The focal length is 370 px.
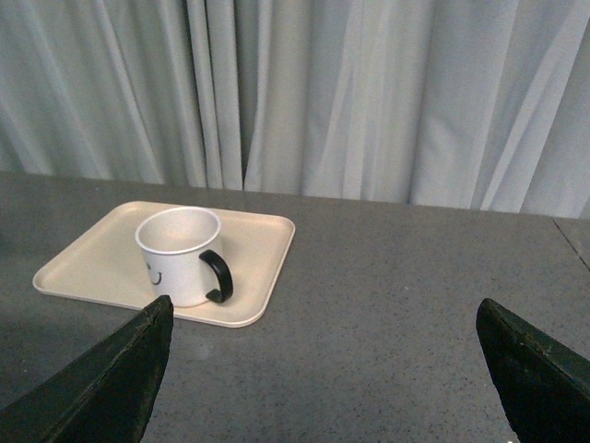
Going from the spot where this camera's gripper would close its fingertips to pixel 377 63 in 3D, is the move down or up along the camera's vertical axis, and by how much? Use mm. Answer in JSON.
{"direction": "up", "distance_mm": 251}

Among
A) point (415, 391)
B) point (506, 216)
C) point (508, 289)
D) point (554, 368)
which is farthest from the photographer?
point (506, 216)

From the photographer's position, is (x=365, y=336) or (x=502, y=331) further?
(x=365, y=336)

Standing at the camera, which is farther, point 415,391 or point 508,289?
point 508,289

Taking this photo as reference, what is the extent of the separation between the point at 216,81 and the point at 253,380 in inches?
17.70

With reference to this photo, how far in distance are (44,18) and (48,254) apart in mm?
375

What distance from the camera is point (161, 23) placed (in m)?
0.539

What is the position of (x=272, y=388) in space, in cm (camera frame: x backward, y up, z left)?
(-34.0, -15.1, 2.1)

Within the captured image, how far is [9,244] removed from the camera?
545mm

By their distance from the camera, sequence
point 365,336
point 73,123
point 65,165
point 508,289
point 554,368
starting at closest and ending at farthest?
point 554,368 < point 365,336 < point 508,289 < point 73,123 < point 65,165

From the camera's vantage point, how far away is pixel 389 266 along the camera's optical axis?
1.613 ft

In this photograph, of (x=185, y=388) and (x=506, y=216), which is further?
(x=506, y=216)

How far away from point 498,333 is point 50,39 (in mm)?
749

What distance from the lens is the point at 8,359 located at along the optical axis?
1.218 feet

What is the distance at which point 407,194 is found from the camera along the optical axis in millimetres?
654

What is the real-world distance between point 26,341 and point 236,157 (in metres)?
0.402

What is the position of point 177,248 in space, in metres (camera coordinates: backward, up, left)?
(-0.465, -0.029, 0.149)

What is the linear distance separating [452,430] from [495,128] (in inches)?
15.98

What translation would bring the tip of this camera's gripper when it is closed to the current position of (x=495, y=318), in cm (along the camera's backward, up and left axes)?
(1.0, -0.1, -4.2)

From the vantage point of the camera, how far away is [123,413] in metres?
0.076

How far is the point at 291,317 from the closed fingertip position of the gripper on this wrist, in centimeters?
32.5

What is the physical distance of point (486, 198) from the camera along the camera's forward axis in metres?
0.587

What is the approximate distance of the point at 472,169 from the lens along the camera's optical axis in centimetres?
55.8

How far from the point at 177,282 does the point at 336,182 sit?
33.3 cm

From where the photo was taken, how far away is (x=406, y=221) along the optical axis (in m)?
0.588

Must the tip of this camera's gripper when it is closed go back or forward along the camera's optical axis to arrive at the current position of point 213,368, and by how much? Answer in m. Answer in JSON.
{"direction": "forward", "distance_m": 0.258}

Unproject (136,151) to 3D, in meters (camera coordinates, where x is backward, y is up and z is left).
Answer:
(-0.691, 0.140, 0.299)
